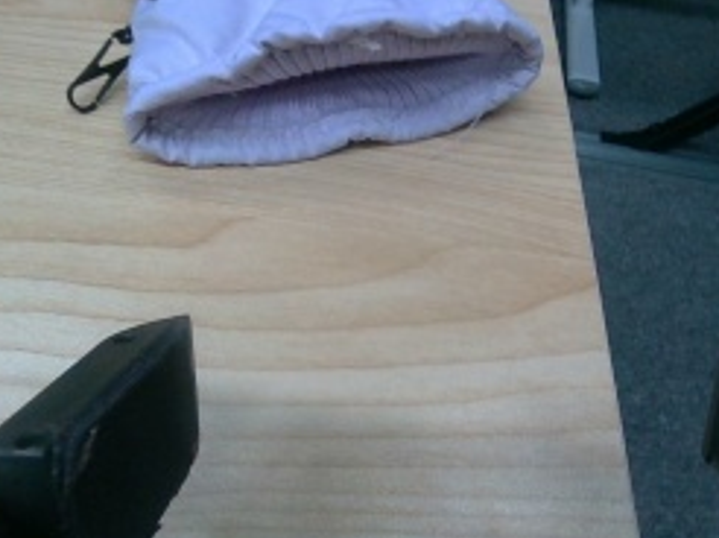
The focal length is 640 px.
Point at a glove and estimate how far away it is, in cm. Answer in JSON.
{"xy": [290, 65], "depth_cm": 15.8}
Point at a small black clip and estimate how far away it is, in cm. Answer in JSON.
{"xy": [80, 80], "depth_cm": 18.8}
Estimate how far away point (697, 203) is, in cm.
118.8
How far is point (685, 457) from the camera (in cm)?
85.5
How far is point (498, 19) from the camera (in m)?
0.171
